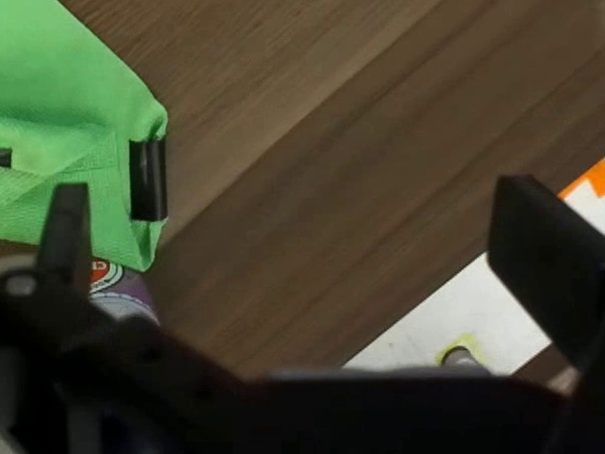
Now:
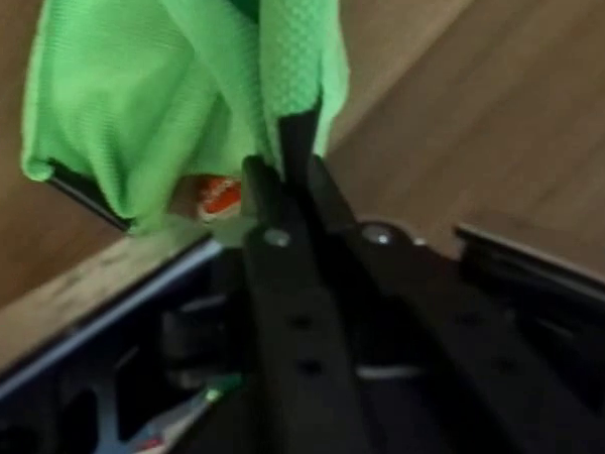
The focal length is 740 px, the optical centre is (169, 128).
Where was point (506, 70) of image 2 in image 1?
[284, 198]
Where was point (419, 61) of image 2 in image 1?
[220, 186]
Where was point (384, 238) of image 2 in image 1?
on the gripper
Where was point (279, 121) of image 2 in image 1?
moved
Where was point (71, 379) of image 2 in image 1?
on the gripper
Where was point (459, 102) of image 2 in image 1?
[248, 219]
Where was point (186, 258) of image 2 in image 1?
on the gripper
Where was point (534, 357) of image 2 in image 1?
on the gripper
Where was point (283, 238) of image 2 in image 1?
on the gripper
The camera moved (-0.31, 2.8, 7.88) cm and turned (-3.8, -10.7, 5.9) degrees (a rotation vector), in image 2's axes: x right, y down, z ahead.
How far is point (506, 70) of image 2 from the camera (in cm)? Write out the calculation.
Same point in image 1: (284, 198)
Lens distortion: small
Without the rotation = (284, 198) rotated by (3.8, 10.7, -5.9) degrees = (435, 131)
Shift in x = 435 - 506 = -71 px
Pixels from centre = 435 - 169 = 266 px
Depth = (focal length × move right - pixels from centre × move ahead) / shift = (740 × (-0.31) - 266 × 7.88) / (-71) = (-229.4 - 2096.08) / (-71) = -2325.48 / (-71) = 32.8 cm
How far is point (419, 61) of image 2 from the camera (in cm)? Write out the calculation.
Same point in image 1: (220, 186)
Lens distortion: small
Without the rotation = (220, 186) rotated by (3.8, 10.7, -5.9) degrees = (365, 125)
Shift in y = 125 - 61 = 64 px
Pixels from centre = 125 - 128 = -3 px
Depth = (focal length × move down - pixels from centre × move ahead) / shift = (740 × 2.8 - (-3) × 7.88) / 64 = (2072 - (-23.64)) / 64 = 2095.64 / 64 = 32.7 cm
